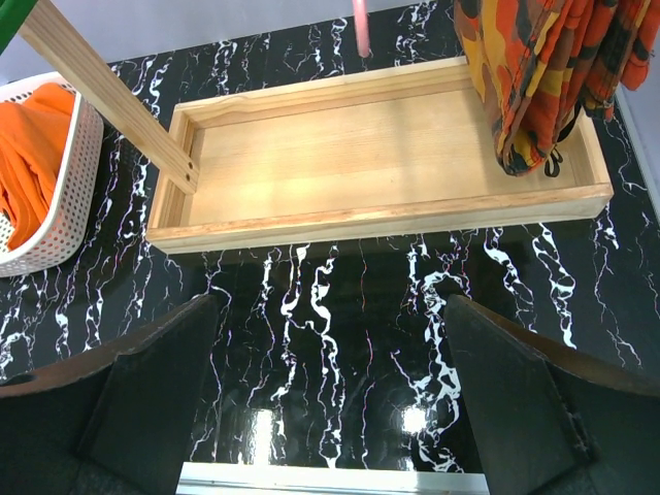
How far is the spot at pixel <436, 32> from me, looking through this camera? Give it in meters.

0.644 m.

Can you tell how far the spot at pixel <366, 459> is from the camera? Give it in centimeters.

42.4 cm.

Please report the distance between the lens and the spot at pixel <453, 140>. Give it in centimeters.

54.8 cm.

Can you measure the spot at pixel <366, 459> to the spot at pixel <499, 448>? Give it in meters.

0.363 m.

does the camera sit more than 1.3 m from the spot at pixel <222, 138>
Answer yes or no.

No.

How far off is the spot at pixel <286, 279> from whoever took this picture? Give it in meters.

0.527 m.

